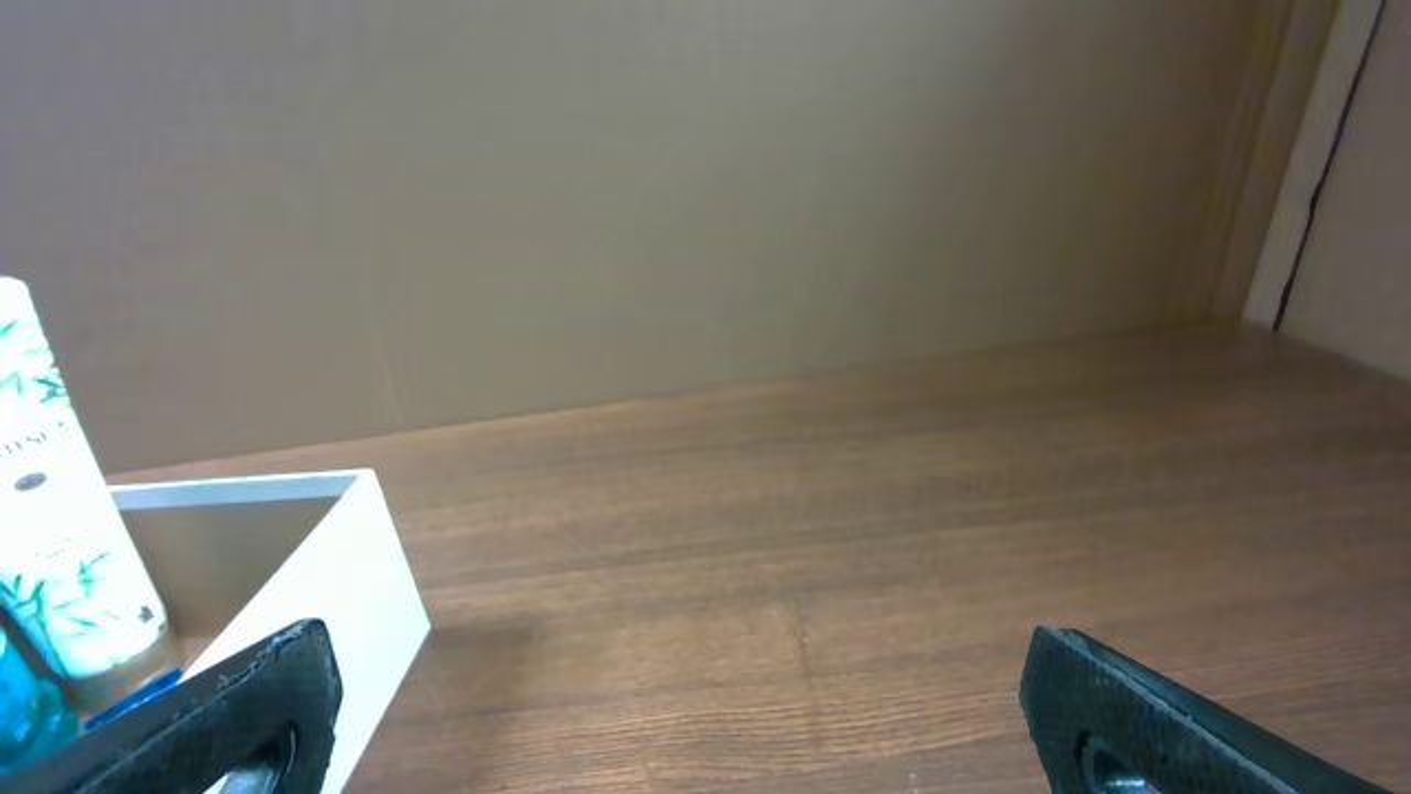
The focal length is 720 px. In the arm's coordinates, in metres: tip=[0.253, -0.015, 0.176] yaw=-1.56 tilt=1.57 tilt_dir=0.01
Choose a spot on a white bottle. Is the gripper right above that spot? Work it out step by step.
White bottle: pixel (80, 598)
Spot straight below the gripper: below the image
Gap right in the image ≈ -0.308 m
Gap up in the image ≈ 0.190 m
Image right, in the arm's axes = (cos(yaw), sin(yaw)) = (cos(-1.56), sin(-1.56)) = (0.011, -1.000)
Image up, in the arm's axes = (-sin(yaw), cos(yaw)) = (1.000, 0.011)
Move = gap right × image right + gap up × image up = -0.308 × (0.011, -1.000) + 0.190 × (1.000, 0.011) = (0.187, 0.310) m
Target = tip + move = (0.253, -0.015) + (0.187, 0.310) = (0.440, 0.295) m
Length of the move = √(0.187² + 0.310²) = 0.362 m
Lined up (within 0.02 m)? 0.362 ≥ 0.02, so no
